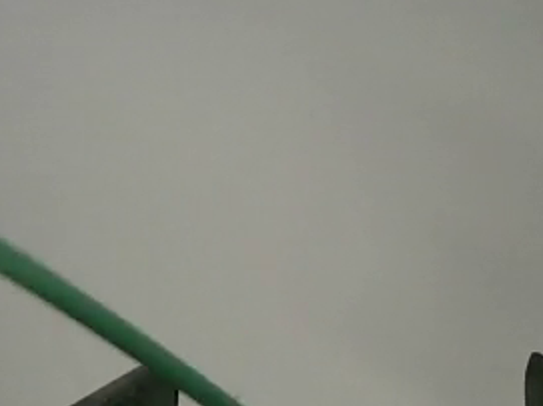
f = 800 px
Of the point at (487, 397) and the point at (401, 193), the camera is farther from the point at (401, 193).
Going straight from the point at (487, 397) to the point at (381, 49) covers 15 cm.
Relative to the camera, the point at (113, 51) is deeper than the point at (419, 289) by 12 cm.
